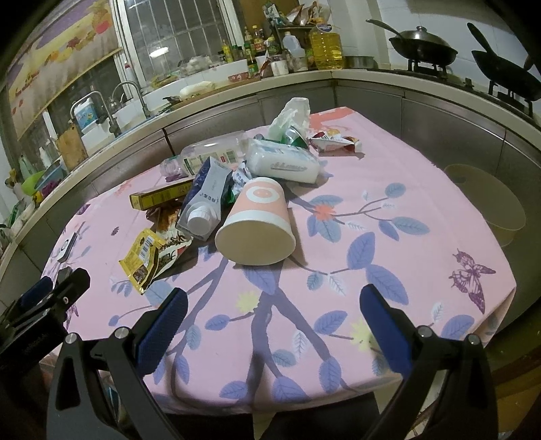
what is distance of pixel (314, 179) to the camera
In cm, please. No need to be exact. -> About 28 centimetres
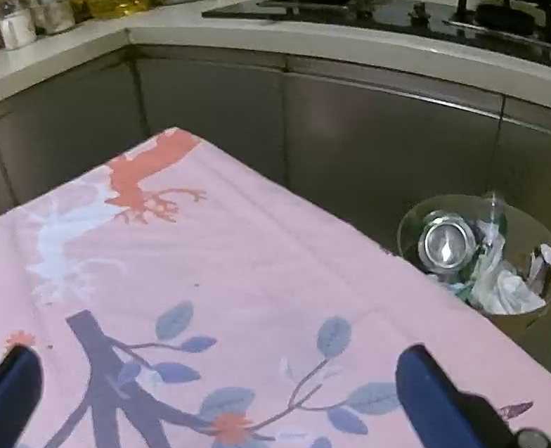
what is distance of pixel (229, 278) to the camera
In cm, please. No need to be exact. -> About 39 centimetres
